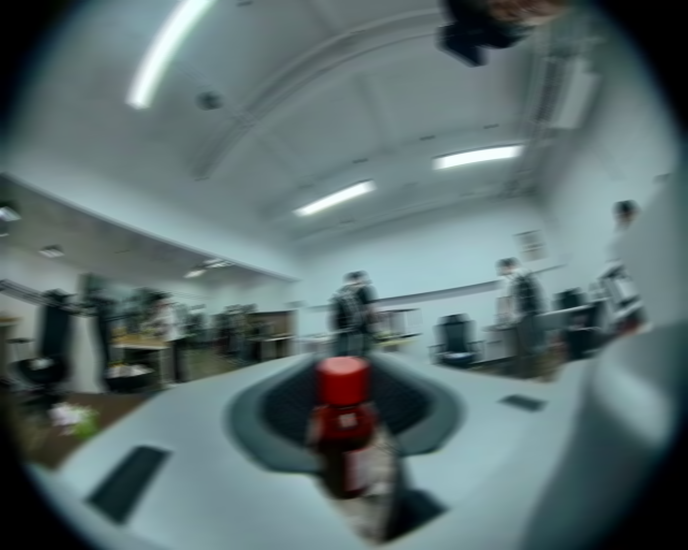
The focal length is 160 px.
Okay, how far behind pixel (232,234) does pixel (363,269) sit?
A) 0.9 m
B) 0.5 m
A
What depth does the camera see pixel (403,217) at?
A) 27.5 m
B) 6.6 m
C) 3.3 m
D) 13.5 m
C
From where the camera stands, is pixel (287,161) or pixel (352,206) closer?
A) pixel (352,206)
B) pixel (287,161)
B
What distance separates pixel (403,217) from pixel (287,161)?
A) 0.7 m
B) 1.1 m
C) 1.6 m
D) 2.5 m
D
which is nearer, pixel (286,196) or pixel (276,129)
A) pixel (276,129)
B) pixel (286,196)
A
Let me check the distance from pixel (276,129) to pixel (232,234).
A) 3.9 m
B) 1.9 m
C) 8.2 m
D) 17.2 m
B
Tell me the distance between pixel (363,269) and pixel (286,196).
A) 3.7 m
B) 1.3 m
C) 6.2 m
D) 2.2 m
D
